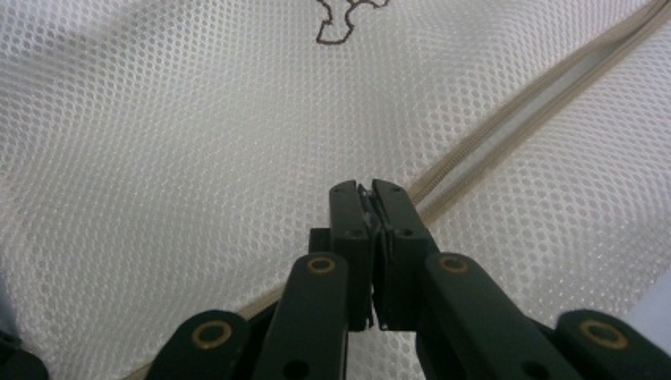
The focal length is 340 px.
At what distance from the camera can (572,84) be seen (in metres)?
0.150

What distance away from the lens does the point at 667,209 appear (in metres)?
0.129

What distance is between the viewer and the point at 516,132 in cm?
13.9

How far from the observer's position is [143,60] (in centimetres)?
16.5

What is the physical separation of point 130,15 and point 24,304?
13.4 cm

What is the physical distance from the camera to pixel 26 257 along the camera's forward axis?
0.137 meters

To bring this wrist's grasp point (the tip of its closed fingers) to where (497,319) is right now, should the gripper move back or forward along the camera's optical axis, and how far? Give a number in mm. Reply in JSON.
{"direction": "back", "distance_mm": 56}

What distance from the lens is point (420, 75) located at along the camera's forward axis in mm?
148

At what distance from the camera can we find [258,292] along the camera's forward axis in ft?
0.412

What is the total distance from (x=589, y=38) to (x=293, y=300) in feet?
0.605

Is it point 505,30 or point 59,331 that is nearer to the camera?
point 59,331

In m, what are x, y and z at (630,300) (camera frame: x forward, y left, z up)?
(0.118, -0.103, -0.038)

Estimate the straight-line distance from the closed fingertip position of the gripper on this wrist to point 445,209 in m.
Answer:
0.036

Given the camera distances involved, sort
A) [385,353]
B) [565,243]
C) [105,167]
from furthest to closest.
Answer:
[105,167] > [565,243] > [385,353]

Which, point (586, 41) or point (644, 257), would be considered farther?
point (586, 41)

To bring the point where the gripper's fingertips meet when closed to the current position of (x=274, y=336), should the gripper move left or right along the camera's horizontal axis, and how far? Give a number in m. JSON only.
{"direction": "left", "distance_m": 0.018}

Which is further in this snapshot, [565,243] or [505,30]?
[505,30]

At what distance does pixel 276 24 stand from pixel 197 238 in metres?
0.112

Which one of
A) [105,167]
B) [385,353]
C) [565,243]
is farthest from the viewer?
[105,167]

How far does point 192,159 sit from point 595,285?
16.1cm

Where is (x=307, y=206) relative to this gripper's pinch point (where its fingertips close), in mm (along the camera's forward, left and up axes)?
(27, 20, 2)

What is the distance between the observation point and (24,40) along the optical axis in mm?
152

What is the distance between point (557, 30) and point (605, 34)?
0.023m

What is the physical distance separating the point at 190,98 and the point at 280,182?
0.205ft

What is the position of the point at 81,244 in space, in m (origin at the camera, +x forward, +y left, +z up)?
(0.138, 0.102, -0.022)

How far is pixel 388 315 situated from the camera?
78 millimetres

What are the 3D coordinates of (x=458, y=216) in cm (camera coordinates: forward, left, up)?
(12.7, -4.6, -0.9)
